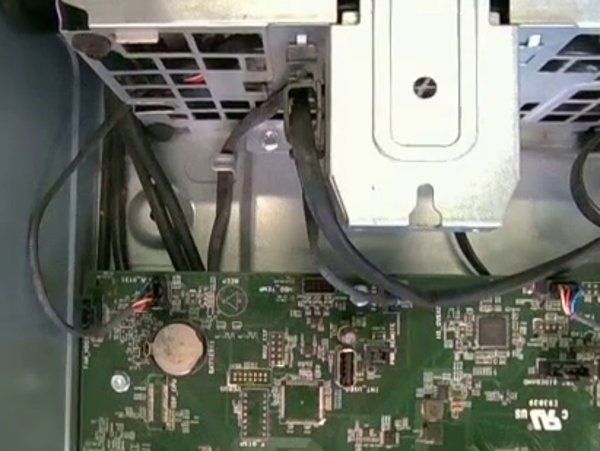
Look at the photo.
Input: how far is the green motherboard at <394, 387> from point <27, 450> in real life
Give it in centimeters.
Output: 13.5 centimeters
Input: How far are point <377, 29> and point <281, 415> from each other (centimeters)?
Output: 14.4 centimeters
Input: Say whether point <377, 29> sits closer to the lens than the green motherboard at <394, 387> does. (yes/no)
Output: yes
Input: closer to camera: point <27, 450> or point <269, 165>?
Output: point <27, 450>
Input: what is distance of point <114, 348> to the camera
Give it in centimeters.
Output: 22.5 centimeters
Input: What's the distance to point <142, 286> from the camera position (centimeters)?
Output: 22.7 centimeters
Input: Please estimate how far point <114, 348> lies from point <342, 314>. Give it in centimeters.
Output: 9.1 centimeters
Input: i need the depth for point <281, 415>
Give it in centimeters.
Output: 22.2 centimeters
